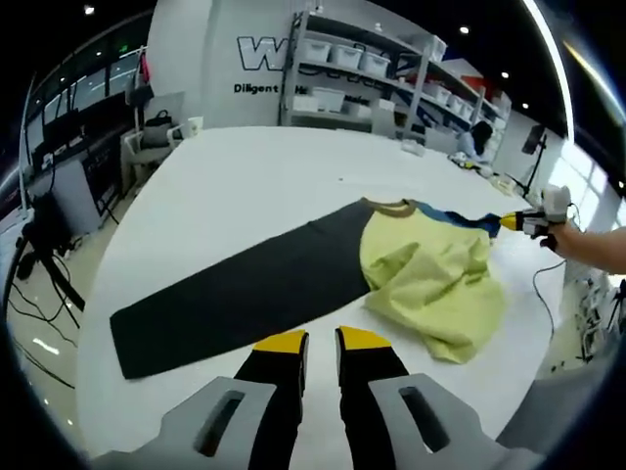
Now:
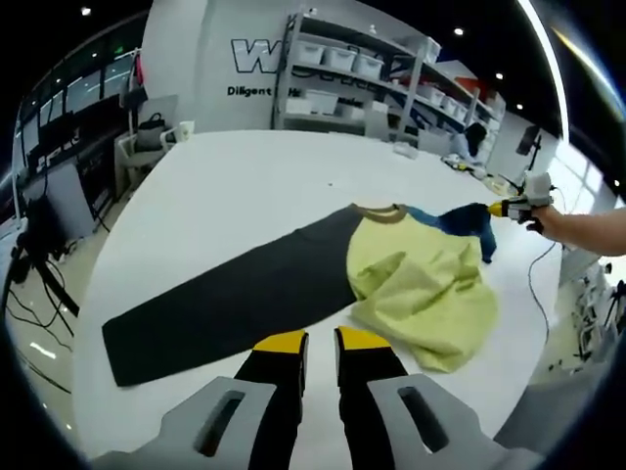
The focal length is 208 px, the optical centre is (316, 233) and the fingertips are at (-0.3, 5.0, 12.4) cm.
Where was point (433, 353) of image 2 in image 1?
[445, 343]
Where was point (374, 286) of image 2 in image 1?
[387, 276]
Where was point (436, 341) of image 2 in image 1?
[448, 331]
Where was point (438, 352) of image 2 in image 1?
[450, 343]
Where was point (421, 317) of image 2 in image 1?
[433, 308]
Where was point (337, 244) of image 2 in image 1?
[350, 237]
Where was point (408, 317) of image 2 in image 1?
[421, 308]
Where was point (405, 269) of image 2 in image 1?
[418, 260]
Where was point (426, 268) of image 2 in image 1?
[438, 260]
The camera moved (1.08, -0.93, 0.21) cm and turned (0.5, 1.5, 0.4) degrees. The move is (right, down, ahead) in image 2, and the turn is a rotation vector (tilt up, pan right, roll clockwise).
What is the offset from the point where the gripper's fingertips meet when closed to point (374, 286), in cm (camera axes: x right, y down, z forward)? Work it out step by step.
In image 1: (387, 276)
Lens distortion: small
Corrected for the turn = (387, 276) rotated by (-0.5, -1.5, -0.4) degrees = (381, 277)
Parallax in y = 277 − 286 = -9 px, too small to triangulate
Estimated depth ≈ 24.1 cm
Right of the camera ≈ 7.0 cm
Down from the camera ≈ 6.4 cm
Offset = (right, down, depth) − fingertips = (7.0, 6.4, 24.1) − (-0.3, 5.0, 12.4) = (7.3, 1.4, 11.7) cm
Would the fingertips close on that exact spot? no
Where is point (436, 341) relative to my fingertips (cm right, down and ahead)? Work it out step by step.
In image 1: (448, 331)
Lens distortion: too large to triangulate
Estimated depth ≈ 18.1 cm
Right of the camera ≈ 13.4 cm
Down from the camera ≈ 12.0 cm
Offset = (right, down, depth) − fingertips = (13.4, 12.0, 18.1) − (-0.3, 5.0, 12.4) = (13.7, 7.0, 5.7) cm
Would the fingertips close on that exact spot? no
